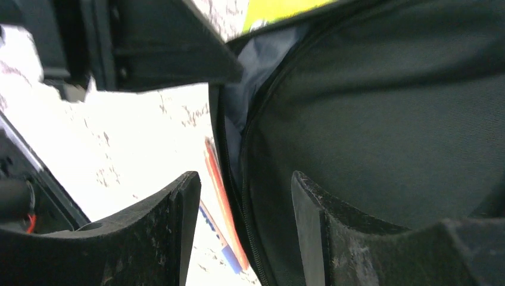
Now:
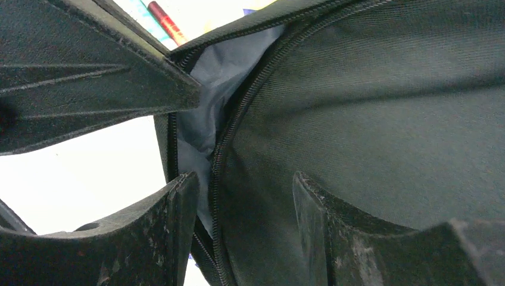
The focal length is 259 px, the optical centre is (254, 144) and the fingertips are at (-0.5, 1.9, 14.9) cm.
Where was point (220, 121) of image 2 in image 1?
[251, 104]
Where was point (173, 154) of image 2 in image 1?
[222, 123]
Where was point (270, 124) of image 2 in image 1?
[288, 109]
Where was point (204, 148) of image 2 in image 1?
[238, 125]
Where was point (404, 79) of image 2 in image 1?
[389, 73]
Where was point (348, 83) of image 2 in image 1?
[348, 77]
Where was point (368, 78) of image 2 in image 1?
[364, 72]
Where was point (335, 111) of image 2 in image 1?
[339, 100]
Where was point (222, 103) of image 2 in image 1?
[254, 90]
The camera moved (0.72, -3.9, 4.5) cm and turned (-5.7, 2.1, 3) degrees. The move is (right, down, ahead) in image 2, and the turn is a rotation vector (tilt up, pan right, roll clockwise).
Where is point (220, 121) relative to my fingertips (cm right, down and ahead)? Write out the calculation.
Same point in image 1: (251, 104)
Lens distortion: small
With the camera's turn undone = (251, 104) rotated by (5.7, -2.1, -3) degrees = (239, 78)
Parallax in y = 78 - 121 = -43 px
Pixels from centre = 78 - 144 = -66 px
Depth = (focal length * move down - pixels from centre * move ahead) / parallax = (259 * (-3.9) - (-66) * 4.5) / (-43) = (-1010.1 - (-297)) / (-43) = -713.1 / (-43) = 16.6 cm
Right of the camera = (x - centre x) * depth / focal length = (220 - 254) * 16.6 / 259 = -2.2 cm
Down from the camera = (y - centre y) * depth / focal length = (121 - 144) * 16.6 / 259 = -1.5 cm
Offset = (right, down, depth) - fingertips = (-2.2, -1.5, 16.6) - (-0.5, 1.9, 14.9) = (-1.7, -3.4, 1.7) cm
Would closing now pinch that exact spot? no
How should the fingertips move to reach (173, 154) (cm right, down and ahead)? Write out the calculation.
Same point in image 1: (222, 123)
Lens distortion: small
With the camera's turn undone = (222, 123) rotated by (5.7, -2.1, -3) degrees = (210, 99)
Parallax in y = 99 - 154 = -55 px
Pixels from centre = 99 - 144 = -45 px
Depth = (focal length * move down - pixels from centre * move ahead) / parallax = (259 * (-3.9) - (-45) * 4.5) / (-55) = (-1010.1 - (-202.5)) / (-55) = -807.6 / (-55) = 14.7 cm
Right of the camera = (x - centre x) * depth / focal length = (173 - 254) * 14.7 / 259 = -4.6 cm
Down from the camera = (y - centre y) * depth / focal length = (154 - 144) * 14.7 / 259 = 0.6 cm
Offset = (right, down, depth) - fingertips = (-4.6, 0.6, 14.7) - (-0.5, 1.9, 14.9) = (-4.1, -1.3, -0.2) cm
Would closing now pinch that exact spot? maybe
